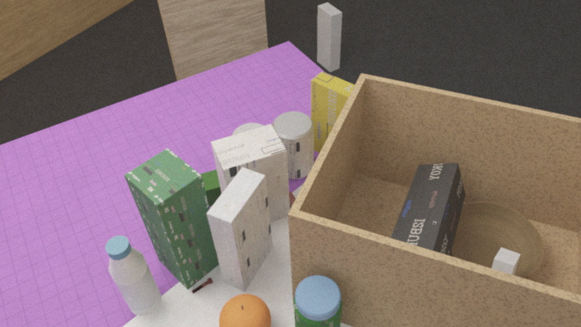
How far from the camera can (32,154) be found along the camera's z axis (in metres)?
0.976

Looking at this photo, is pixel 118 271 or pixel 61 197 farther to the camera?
pixel 61 197

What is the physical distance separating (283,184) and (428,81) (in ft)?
5.989

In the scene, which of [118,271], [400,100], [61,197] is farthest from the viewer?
[61,197]

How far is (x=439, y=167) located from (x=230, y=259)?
0.362m

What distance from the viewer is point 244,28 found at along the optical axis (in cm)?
235.3

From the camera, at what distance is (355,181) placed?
2.922 feet

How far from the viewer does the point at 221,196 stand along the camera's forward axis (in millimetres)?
649

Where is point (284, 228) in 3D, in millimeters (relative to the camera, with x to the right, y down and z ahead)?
(-11, 111, 826)

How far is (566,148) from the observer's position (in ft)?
2.289

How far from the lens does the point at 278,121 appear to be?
854mm

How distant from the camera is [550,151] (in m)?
0.712

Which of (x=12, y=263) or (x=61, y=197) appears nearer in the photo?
(x=12, y=263)

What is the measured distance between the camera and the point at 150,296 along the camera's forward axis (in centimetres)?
70.0

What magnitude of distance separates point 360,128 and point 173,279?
0.396m

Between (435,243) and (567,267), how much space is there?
270 millimetres

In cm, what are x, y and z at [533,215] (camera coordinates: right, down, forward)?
(40.8, 8.7, 80.8)

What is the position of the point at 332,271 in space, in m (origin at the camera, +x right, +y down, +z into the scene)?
(0.053, 0.138, 0.617)

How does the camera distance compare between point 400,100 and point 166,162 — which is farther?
point 400,100

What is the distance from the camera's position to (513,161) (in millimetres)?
750

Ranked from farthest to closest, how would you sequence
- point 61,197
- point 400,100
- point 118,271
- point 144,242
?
point 61,197 > point 144,242 > point 400,100 > point 118,271

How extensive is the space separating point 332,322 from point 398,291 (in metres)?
0.088

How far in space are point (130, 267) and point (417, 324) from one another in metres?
0.384
